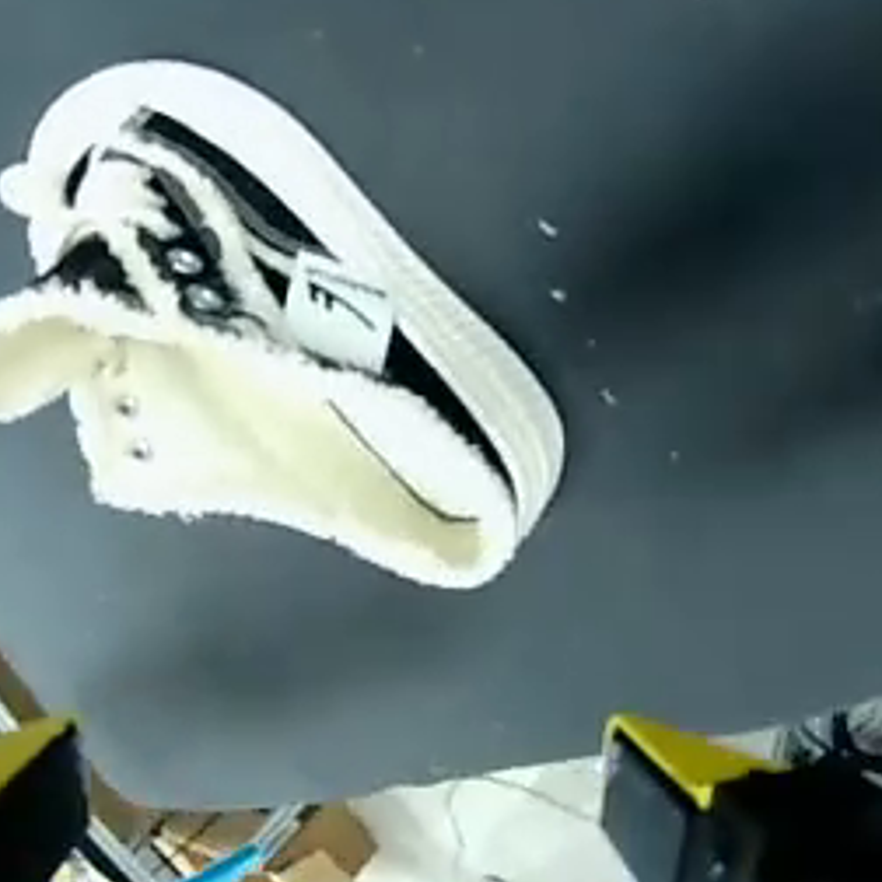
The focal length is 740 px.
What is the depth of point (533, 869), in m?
1.69
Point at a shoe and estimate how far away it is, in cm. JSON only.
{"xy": [260, 358], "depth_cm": 20.4}
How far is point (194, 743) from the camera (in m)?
0.56
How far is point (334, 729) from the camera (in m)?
0.43
